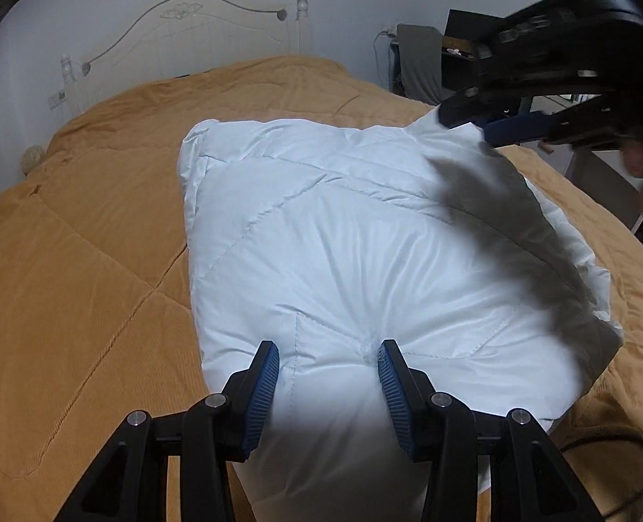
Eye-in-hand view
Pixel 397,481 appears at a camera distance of 0.076 metres.
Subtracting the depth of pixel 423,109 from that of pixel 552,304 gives -0.550 metres.
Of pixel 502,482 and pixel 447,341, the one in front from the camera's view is pixel 502,482.
